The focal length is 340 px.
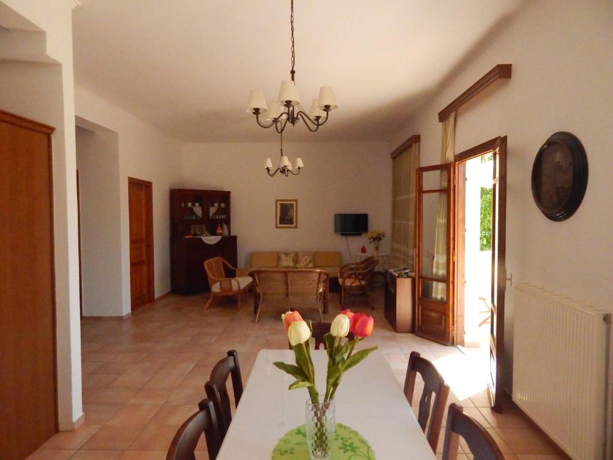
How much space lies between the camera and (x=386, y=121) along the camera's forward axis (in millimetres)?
6148

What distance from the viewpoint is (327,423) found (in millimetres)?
1089

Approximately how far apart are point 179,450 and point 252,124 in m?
5.94

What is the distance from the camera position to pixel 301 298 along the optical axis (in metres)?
5.15

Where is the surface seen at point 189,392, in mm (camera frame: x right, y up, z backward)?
(-1073, -1490, -3092)

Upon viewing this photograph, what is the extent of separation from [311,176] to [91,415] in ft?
20.1

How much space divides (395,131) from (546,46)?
450cm

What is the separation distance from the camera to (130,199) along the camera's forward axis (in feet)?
18.9

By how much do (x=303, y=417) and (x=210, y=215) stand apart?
651cm

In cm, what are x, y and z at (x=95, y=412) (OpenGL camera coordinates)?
(-175, -152, -280)

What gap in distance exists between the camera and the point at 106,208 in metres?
5.27

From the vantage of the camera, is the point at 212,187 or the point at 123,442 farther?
the point at 212,187

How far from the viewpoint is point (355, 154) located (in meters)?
7.84

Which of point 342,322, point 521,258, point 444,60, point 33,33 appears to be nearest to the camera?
point 342,322

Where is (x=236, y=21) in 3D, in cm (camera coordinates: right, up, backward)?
(-60, 179, -291)

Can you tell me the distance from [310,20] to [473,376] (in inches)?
145

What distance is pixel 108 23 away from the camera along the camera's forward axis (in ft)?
9.65

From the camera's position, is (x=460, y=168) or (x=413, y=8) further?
(x=460, y=168)

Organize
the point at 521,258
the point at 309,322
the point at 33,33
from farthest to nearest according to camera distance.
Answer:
the point at 521,258
the point at 33,33
the point at 309,322

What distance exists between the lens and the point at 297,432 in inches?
49.6

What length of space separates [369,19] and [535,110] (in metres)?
1.54

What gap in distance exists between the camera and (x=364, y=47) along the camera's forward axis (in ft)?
11.1
